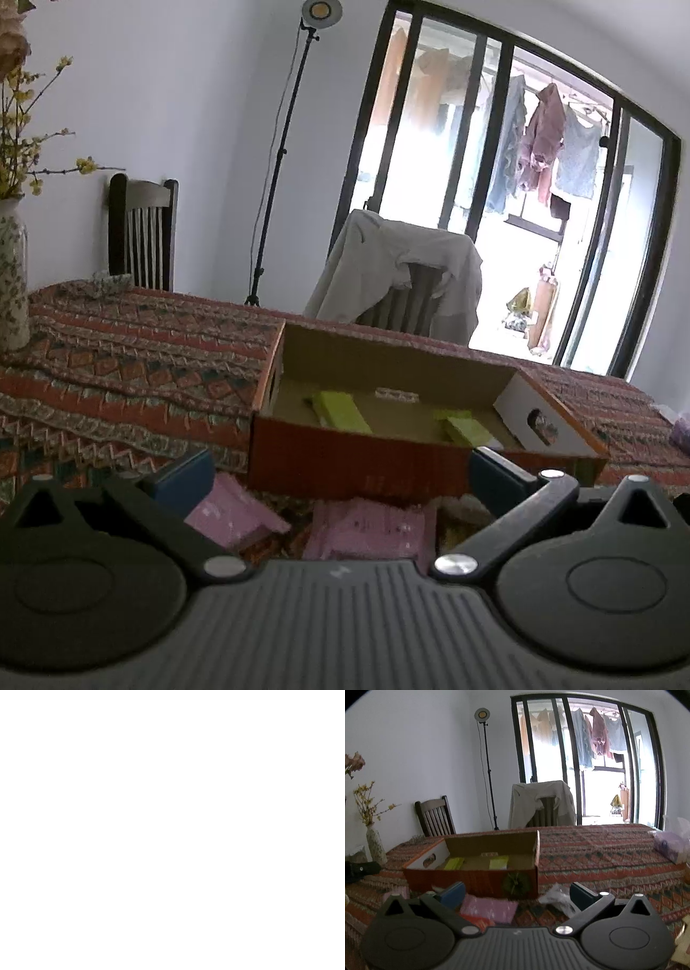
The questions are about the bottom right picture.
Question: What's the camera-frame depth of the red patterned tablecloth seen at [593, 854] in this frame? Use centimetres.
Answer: 44.1 cm

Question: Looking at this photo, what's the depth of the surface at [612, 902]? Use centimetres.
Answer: 7.5 cm

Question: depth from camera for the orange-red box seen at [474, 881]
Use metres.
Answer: 0.291 m

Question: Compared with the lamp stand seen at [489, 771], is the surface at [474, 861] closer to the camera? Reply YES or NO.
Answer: YES

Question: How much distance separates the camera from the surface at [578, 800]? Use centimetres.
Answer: 197.8 cm

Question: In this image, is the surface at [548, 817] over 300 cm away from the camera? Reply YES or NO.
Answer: NO

